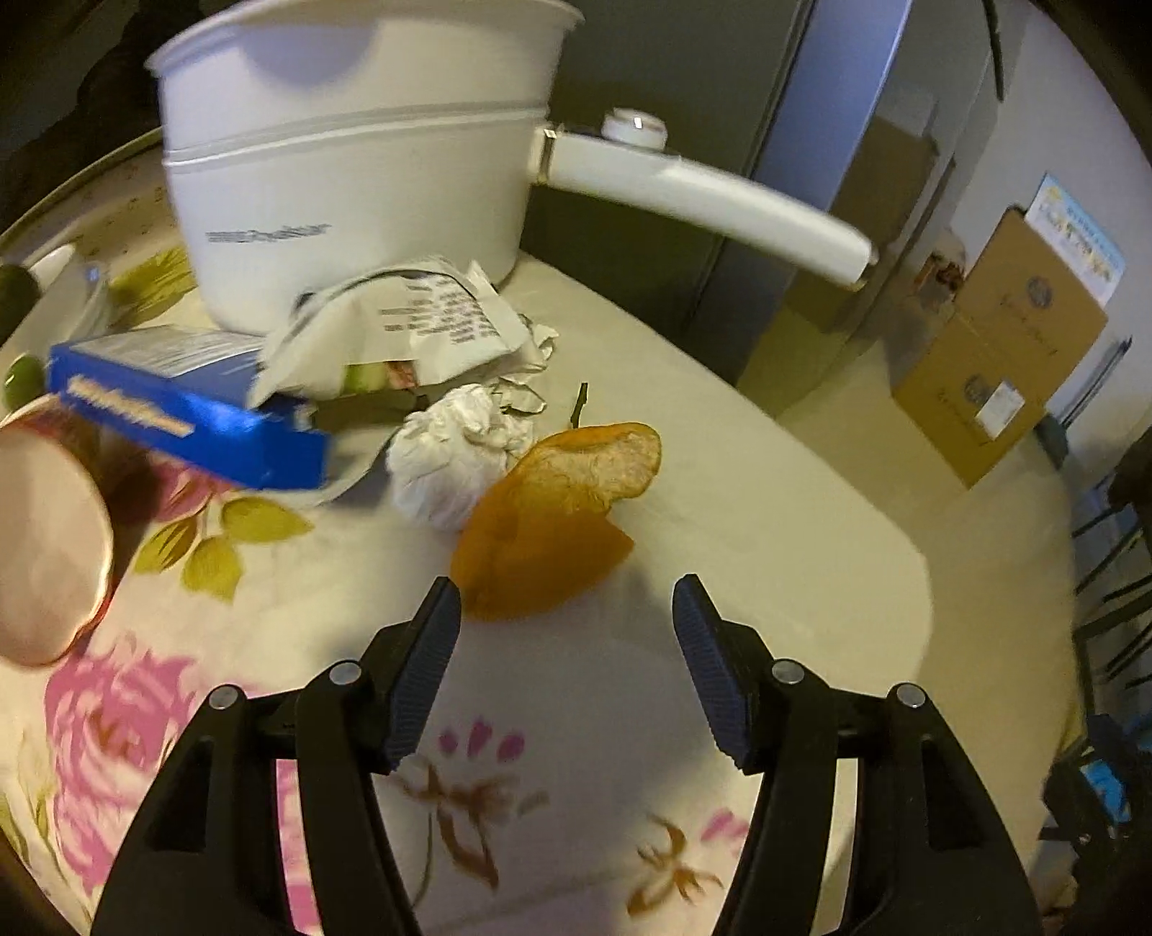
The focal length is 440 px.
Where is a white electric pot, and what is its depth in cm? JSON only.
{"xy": [361, 166], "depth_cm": 12.3}
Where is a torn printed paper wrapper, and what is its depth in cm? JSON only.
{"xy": [404, 325], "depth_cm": 13.4}
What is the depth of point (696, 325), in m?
0.360
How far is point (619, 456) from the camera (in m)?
0.140
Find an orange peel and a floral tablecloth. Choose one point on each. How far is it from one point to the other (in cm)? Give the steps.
Orange peel: pixel (555, 519), depth ≈ 13.5 cm
Floral tablecloth: pixel (721, 505), depth ≈ 18.4 cm
Difference across the image ≈ 7.0 cm
Depth difference = 18.4 - 13.5 = 4.9 cm
Total distance = sqrt(difference across the image^2 + depth difference^2) = sqrt(7.0^2 + 4.9^2) = 8.5 cm
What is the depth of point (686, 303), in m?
0.357
